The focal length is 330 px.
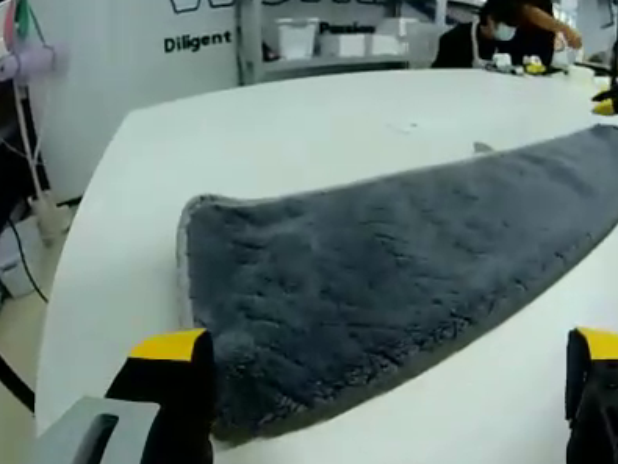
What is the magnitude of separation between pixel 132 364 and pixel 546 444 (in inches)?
6.48

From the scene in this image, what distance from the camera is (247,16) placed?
2.122m

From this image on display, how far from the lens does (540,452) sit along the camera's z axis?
95mm

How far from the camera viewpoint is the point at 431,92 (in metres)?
0.691

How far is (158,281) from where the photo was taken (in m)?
0.223

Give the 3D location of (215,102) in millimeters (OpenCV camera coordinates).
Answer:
(-235, -294, 726)

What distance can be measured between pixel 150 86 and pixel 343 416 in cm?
257.8

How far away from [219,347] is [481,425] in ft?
0.410

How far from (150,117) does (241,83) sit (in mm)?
1956

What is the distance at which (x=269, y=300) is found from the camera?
179mm

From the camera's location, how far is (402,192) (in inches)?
10.07

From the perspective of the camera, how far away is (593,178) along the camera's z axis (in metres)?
0.260

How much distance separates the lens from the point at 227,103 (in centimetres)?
70.0

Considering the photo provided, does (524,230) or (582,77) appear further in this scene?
(582,77)

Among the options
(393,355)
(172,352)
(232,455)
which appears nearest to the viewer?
(172,352)

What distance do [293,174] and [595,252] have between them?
0.299m

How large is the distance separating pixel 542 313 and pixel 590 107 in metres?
0.862

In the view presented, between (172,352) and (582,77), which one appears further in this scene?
(582,77)

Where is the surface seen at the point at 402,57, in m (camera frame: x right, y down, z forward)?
(0.658, -1.307, 2.155)

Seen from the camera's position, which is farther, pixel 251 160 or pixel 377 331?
pixel 251 160

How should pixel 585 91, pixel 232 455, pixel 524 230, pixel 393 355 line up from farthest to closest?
1. pixel 585 91
2. pixel 524 230
3. pixel 393 355
4. pixel 232 455

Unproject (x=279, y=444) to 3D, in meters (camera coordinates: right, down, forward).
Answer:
(-0.019, 0.094, 0.126)

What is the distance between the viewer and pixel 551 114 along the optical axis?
1.731 feet
